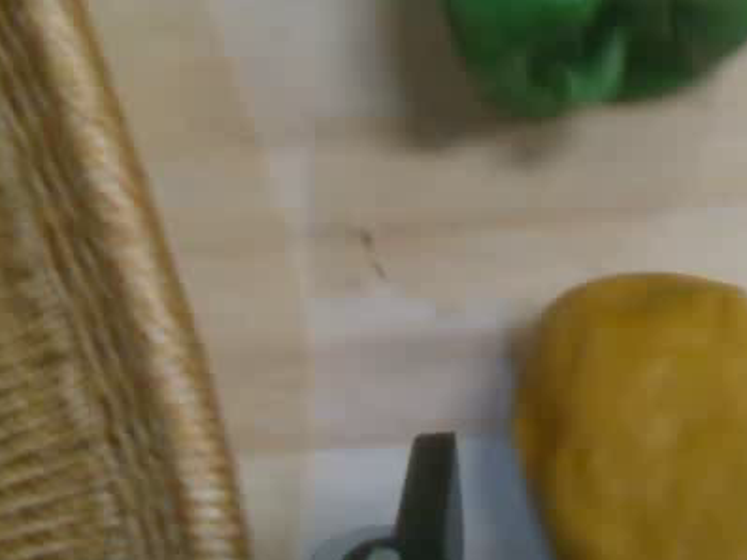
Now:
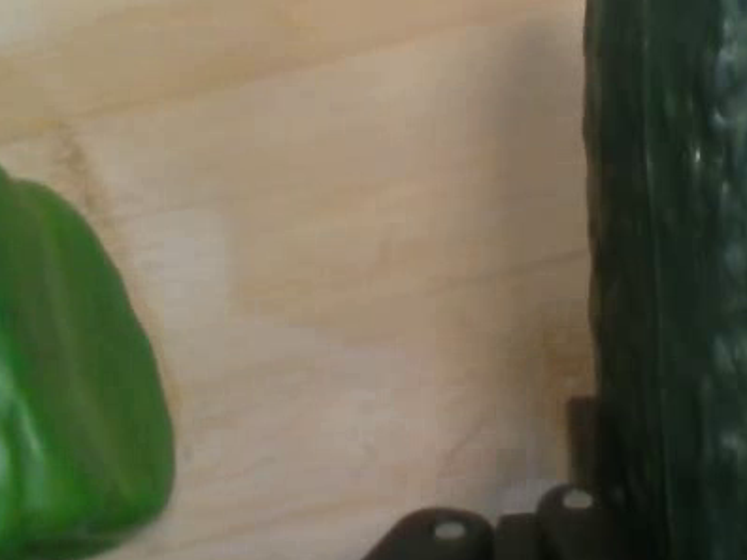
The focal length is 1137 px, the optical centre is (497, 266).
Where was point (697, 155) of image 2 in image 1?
out of view
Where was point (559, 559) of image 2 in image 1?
out of view
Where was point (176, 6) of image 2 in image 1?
out of view
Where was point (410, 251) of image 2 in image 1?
out of view
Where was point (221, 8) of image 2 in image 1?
out of view
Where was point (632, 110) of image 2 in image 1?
out of view
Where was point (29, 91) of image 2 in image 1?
out of view
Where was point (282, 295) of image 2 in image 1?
out of view
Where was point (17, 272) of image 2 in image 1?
out of view
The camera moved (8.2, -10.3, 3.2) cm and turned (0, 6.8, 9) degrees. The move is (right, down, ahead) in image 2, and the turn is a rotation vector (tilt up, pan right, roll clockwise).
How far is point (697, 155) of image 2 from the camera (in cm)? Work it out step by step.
In image 1: out of view, so can't triangulate
Depth by eye ~ 14.9 cm
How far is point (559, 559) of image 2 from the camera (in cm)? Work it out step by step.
In image 1: out of view, so can't triangulate
Depth by eye ~ 12.4 cm
